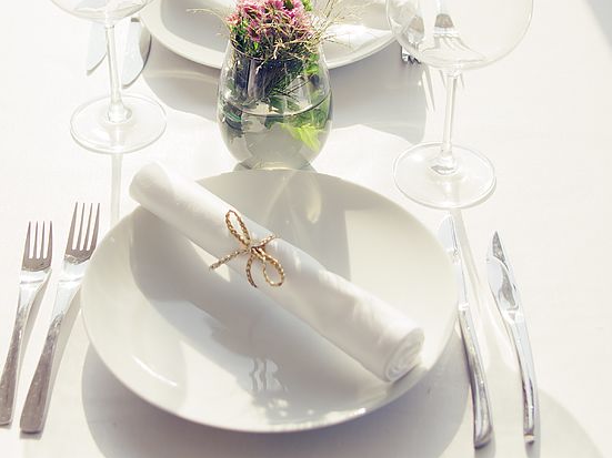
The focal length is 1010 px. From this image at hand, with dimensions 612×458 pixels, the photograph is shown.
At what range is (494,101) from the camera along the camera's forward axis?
95 centimetres

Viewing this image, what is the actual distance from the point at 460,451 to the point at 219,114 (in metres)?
0.34

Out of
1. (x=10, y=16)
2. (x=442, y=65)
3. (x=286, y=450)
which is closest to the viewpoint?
(x=286, y=450)

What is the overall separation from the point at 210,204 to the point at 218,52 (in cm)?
29

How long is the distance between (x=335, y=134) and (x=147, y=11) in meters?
0.26

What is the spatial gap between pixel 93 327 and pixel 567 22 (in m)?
0.62

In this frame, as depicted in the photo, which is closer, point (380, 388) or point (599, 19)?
point (380, 388)

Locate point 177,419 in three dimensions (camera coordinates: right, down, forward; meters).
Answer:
(-0.08, 0.12, 0.66)

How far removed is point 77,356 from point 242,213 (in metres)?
0.17

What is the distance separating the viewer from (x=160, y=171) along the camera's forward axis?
0.74m

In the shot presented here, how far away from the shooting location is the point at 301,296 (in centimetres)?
68

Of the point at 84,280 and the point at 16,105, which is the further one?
the point at 16,105

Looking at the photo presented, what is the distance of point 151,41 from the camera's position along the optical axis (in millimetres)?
1011

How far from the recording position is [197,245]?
757 millimetres

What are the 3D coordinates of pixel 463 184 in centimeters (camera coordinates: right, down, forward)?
(13, -4, 85)

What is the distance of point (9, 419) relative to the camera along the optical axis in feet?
2.16

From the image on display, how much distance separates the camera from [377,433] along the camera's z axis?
0.66m

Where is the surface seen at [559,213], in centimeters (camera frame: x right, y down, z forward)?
(21, -1, 82)

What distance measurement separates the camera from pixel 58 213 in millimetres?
817

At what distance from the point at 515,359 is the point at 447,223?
14 centimetres

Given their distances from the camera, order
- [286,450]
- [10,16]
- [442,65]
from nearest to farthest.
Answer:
[286,450] → [442,65] → [10,16]

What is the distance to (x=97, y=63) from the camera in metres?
0.98
